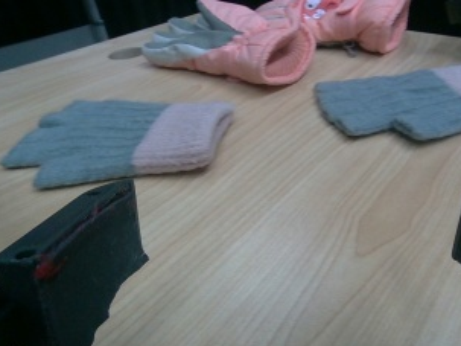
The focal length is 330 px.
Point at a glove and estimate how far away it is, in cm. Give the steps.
Pixel: (96, 140)
Edge pixels: (9, 151), (230, 123)
Size in the image = sqrt((230 - 9)^2 + (151 - 123)^2) = 223 px
Physical size: about 16.0 cm
Depth = focal length * physical size / size in the image = 330 * 16.0 / 223 = 23.7 cm
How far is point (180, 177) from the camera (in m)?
0.212
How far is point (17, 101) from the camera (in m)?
0.327
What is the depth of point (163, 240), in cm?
17.1
